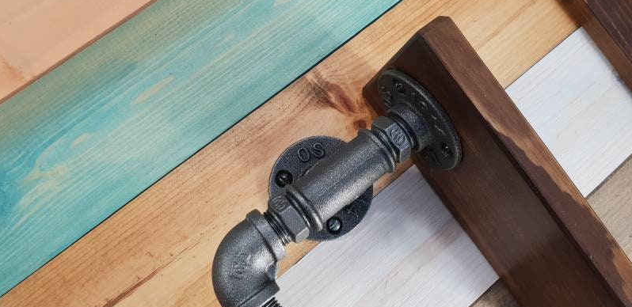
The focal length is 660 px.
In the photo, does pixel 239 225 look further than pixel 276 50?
No

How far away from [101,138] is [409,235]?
1.15 ft

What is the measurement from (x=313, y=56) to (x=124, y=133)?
22 centimetres

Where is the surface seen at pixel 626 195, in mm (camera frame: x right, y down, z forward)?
(356, 48, 744)

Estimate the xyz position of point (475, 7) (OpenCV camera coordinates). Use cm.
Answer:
(19, -17, 77)

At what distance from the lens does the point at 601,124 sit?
758mm

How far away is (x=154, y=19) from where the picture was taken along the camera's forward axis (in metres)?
0.74

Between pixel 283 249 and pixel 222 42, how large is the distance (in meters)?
0.27

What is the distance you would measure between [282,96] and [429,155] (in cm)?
18

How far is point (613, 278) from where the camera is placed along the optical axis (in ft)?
1.76

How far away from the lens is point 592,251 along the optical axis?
0.54 meters

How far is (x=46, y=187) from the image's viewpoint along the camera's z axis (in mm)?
703

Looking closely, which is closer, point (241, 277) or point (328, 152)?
point (241, 277)

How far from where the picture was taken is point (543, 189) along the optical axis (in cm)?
55

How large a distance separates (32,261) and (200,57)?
0.91 feet

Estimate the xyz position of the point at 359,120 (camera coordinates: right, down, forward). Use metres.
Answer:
(0.05, -0.04, 0.74)

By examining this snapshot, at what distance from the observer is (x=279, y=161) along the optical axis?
716mm

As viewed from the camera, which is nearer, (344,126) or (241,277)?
(241,277)

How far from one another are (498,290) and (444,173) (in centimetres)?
15

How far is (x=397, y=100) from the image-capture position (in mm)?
657

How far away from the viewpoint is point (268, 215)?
2.00ft
